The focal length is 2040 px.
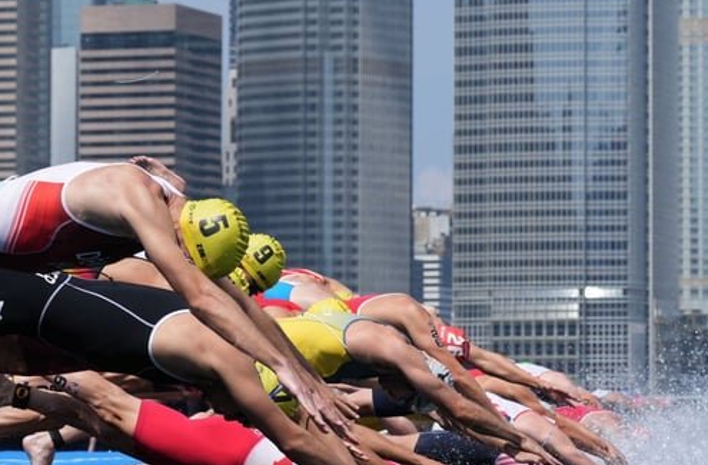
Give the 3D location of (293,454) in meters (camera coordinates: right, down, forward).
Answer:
(-0.29, 1.07, 9.85)

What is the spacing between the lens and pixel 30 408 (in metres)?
11.8

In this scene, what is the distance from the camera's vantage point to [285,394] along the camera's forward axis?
1219 cm

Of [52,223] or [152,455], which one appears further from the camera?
[152,455]

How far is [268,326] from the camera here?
32.6 feet

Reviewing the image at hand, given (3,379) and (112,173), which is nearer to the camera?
(112,173)

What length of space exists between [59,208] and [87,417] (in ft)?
7.66

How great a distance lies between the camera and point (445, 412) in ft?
42.9

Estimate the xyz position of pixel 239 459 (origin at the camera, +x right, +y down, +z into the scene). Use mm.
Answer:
(-648, 1287, 11550)

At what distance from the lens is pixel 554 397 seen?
1819 cm

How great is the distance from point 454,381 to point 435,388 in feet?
1.44

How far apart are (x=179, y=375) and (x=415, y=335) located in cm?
398

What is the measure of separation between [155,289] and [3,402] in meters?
2.11

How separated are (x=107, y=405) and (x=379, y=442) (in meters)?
1.57

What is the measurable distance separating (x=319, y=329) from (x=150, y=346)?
307 centimetres

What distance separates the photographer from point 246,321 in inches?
364

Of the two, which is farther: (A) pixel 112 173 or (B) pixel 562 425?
(B) pixel 562 425

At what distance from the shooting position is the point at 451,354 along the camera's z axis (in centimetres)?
1463

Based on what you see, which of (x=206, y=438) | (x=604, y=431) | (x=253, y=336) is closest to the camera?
(x=253, y=336)

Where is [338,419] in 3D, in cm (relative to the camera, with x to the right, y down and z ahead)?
(-7, 84, 919)

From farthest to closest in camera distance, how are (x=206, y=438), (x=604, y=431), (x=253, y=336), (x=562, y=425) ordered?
(x=604, y=431), (x=562, y=425), (x=206, y=438), (x=253, y=336)

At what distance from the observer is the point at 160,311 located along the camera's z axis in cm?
1025

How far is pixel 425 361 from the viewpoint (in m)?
13.2
